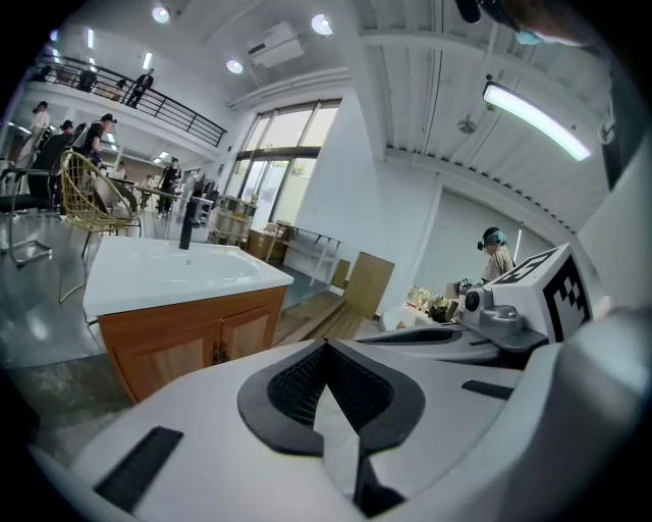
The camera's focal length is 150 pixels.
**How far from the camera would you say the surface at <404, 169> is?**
Depth: 2.20 m.

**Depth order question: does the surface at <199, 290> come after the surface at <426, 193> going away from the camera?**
no

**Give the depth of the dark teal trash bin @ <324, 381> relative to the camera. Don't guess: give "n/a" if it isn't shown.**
n/a

